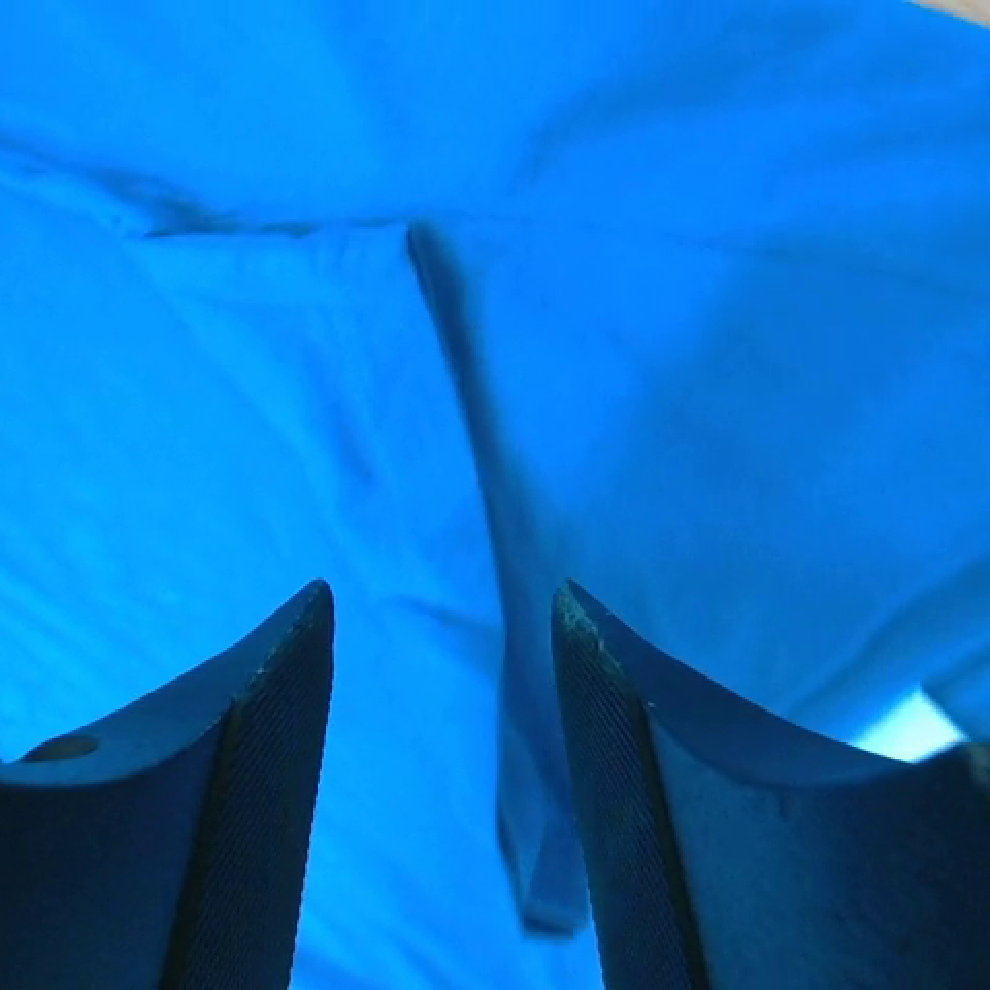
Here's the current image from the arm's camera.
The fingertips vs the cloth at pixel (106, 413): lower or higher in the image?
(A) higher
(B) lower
B
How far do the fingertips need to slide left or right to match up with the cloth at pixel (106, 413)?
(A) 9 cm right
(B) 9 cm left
B
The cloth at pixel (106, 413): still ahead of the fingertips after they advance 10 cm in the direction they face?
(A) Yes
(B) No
B
